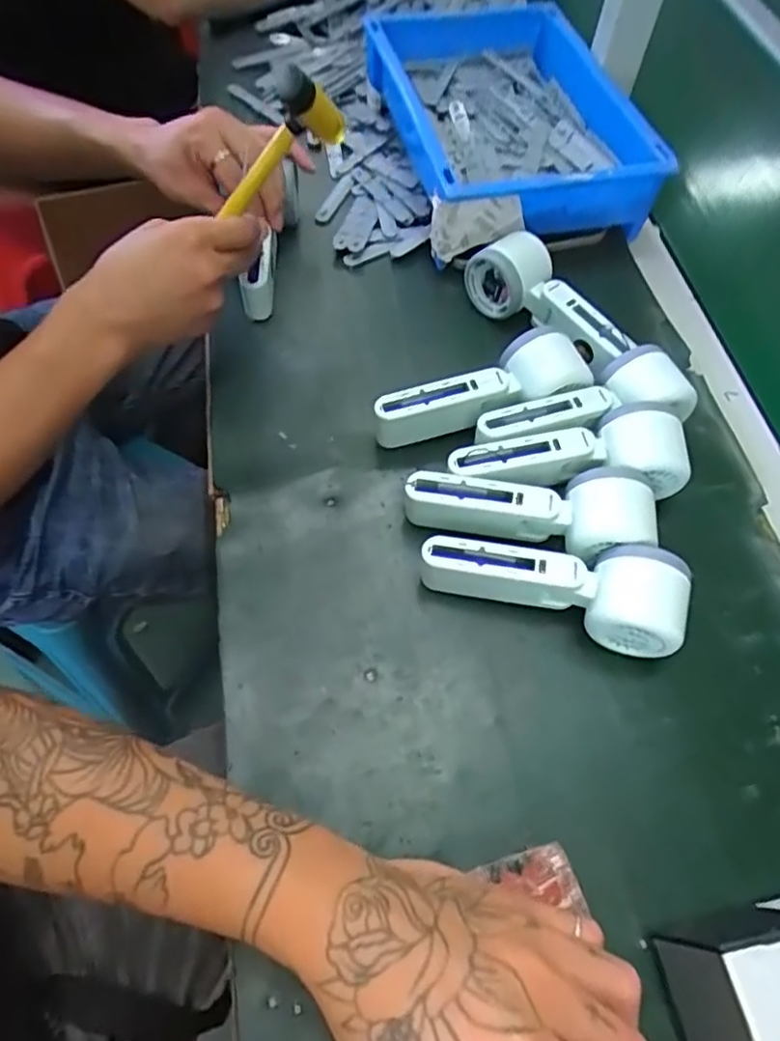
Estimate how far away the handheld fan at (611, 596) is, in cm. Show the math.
Opposite edges: (422, 584), (690, 596)
Actual size ≈ 17.4 cm
Size in the image = √((690 − 422)² + (596 − 584)²) = 268 px
Focal length ≈ 630 px
Depth = focal length × actual size ÷ size in the image = 630 × 17.4 ÷ 268 = 40.9 cm
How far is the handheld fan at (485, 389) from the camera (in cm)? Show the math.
Opposite edges: (375, 426), (580, 352)
Actual size ≈ 16.6 cm
Size in the image = √((580 − 375)² + (426 − 352)²) = 218 px
Depth = focal length × actual size ÷ size in the image = 630 × 16.6 ÷ 218 = 48.0 cm
